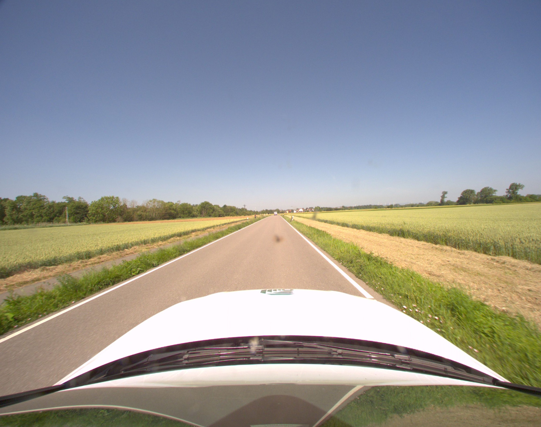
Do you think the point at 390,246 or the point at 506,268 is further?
the point at 390,246

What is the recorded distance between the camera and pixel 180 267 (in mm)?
6426

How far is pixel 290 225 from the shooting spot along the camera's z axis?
2383cm

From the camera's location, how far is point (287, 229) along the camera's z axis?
18.7 metres

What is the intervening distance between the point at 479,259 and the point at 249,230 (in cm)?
1521

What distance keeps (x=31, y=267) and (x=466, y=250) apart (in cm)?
1778

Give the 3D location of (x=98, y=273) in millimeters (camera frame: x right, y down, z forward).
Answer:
(-4419, 1508, 5086)

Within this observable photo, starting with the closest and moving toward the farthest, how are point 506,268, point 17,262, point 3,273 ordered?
point 506,268, point 3,273, point 17,262

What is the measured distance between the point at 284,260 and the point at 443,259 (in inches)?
247

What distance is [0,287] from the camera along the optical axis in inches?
232

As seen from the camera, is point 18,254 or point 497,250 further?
point 18,254

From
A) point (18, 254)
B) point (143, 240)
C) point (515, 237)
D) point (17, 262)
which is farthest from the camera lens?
point (143, 240)

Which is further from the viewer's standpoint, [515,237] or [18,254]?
[18,254]

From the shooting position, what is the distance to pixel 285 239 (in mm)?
11681

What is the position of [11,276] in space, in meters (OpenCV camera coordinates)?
(-9.27, 2.25, 7.13)

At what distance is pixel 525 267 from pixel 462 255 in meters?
1.86

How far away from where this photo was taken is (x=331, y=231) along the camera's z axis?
1782cm

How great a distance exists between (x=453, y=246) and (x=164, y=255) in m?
13.2

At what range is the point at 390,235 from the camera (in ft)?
48.2

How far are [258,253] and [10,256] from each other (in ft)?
39.5

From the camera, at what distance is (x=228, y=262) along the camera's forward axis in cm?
664

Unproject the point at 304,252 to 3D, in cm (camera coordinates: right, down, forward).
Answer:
(115, 153, 775)

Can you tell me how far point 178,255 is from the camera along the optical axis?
8.43 metres
